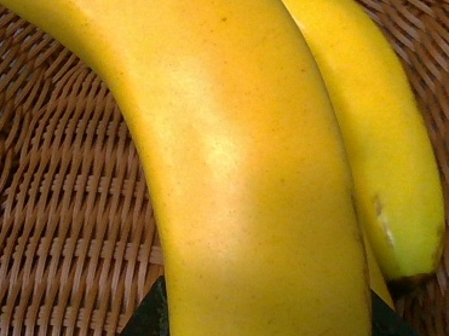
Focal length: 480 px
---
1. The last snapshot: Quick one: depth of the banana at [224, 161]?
~2.8 in
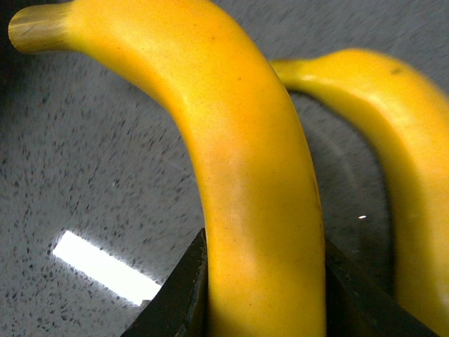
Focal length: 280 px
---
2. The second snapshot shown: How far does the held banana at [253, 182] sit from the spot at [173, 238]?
~3.9 in
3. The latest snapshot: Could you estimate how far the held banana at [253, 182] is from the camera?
~2.7 in
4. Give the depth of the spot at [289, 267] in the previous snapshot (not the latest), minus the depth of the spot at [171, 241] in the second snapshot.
-3.4 in
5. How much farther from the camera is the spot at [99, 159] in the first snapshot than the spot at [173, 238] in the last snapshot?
2.7 in
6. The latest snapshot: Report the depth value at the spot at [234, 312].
~2.7 in
